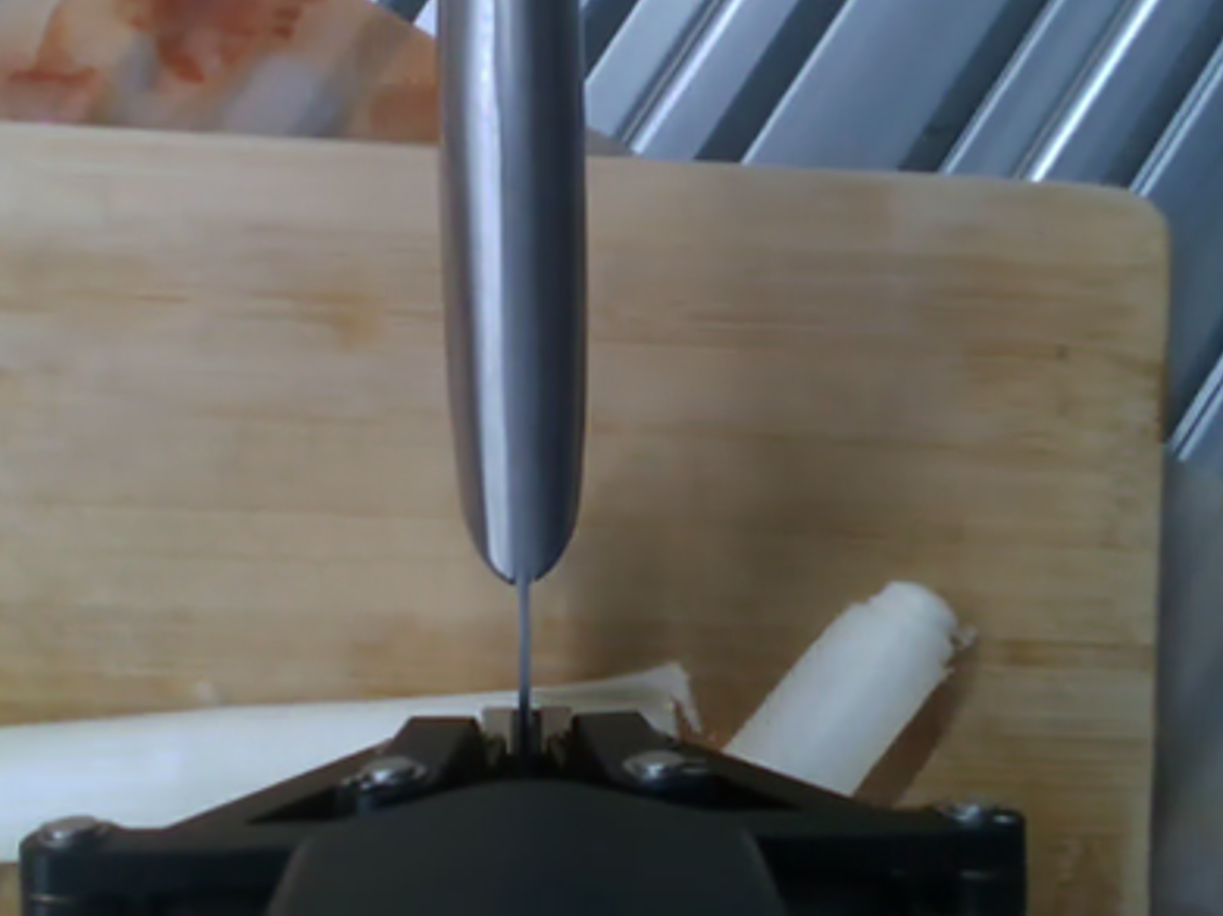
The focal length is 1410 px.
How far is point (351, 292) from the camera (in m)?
0.296
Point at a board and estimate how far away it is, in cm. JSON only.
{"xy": [14, 417], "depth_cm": 29.1}
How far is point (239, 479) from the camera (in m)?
0.293
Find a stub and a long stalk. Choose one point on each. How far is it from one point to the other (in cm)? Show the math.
Stub: pixel (858, 683), depth ≈ 28.1 cm
Long stalk: pixel (170, 767), depth ≈ 27.5 cm
Difference in the image plane ≈ 13.6 cm
Depth difference = 28.1 - 27.5 = 0.6 cm
Straight-line distance = √(difference in the image plane² + depth difference²) = √(13.6² + 0.6²) = 13.6 cm
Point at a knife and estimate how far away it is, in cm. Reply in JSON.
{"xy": [508, 198], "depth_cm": 15.5}
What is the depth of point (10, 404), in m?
0.291
